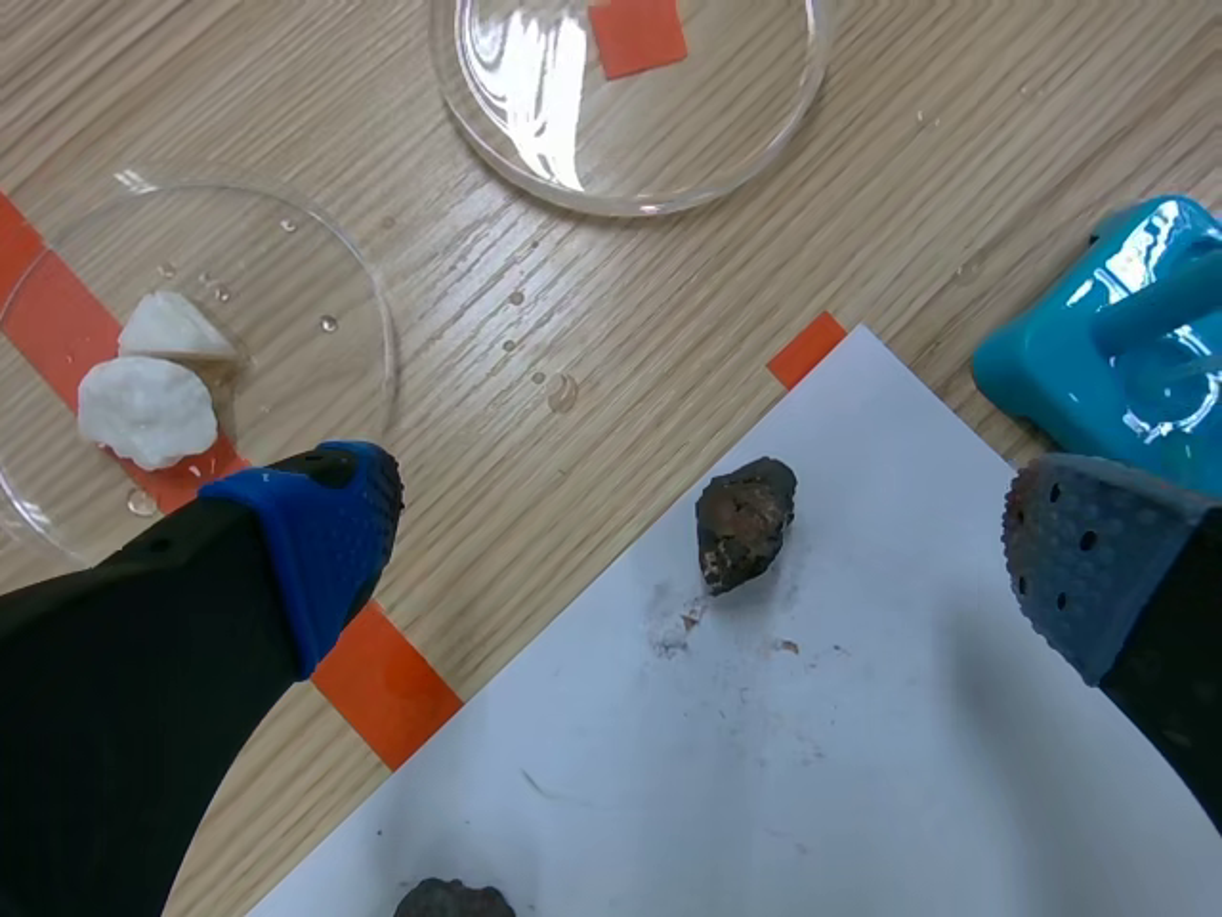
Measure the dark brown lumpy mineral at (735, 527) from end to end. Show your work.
True span ≈ 2.0 cm
Endpoints: (697, 544), (794, 503)
Span in the image = sqrt((794 - 697)^2 + (544 - 503)^2) = 105 px
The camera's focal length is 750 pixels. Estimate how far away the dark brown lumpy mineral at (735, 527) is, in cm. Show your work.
Depth = focal length * true span / span in the image = 750 * 2.0 / 105 = 14.3 cm
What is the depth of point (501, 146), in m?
0.173
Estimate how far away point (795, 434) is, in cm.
16.3
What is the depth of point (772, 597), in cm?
15.8
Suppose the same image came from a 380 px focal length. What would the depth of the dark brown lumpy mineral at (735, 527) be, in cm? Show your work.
Depth = focal length * true span / span in the image = 380 * 2.0 / 105 = 7.2 cm
